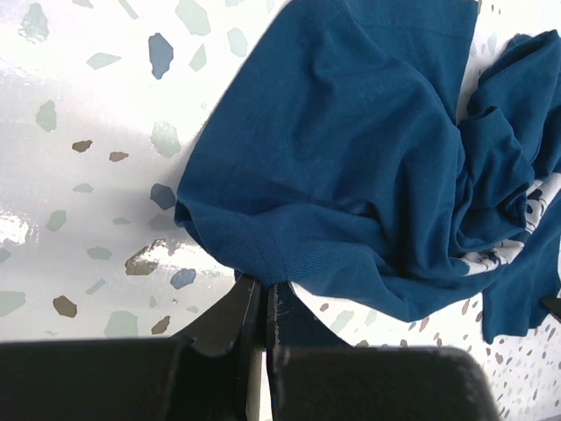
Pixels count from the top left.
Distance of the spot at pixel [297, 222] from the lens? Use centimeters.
21.8 cm
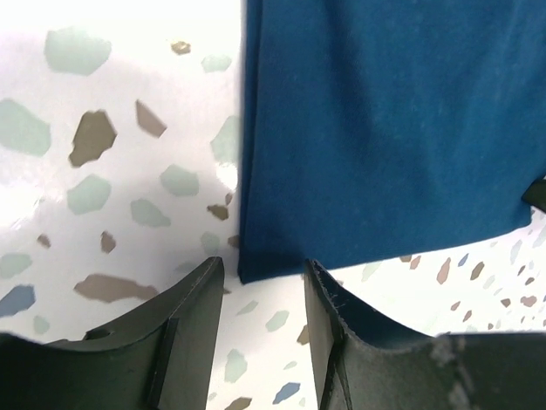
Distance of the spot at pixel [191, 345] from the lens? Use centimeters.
9.2 cm
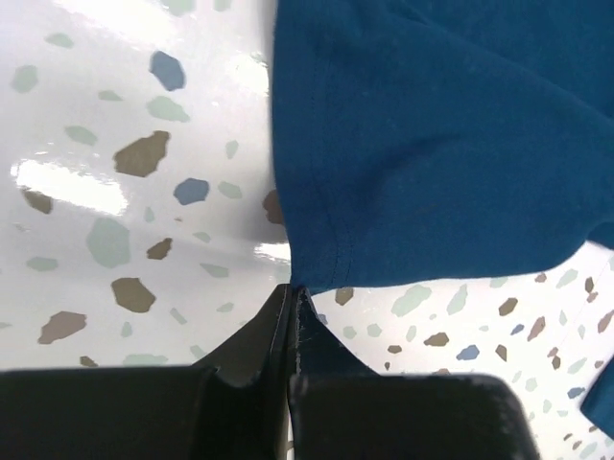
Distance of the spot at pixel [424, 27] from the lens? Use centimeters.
17.0 cm
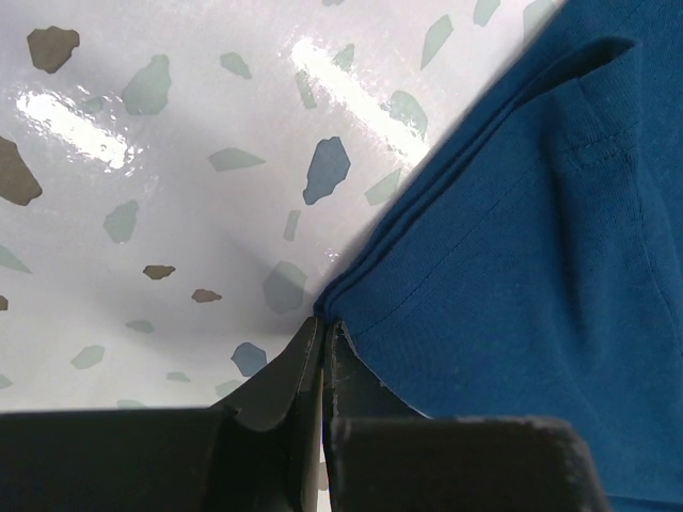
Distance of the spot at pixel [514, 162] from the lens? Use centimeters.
14.1 cm
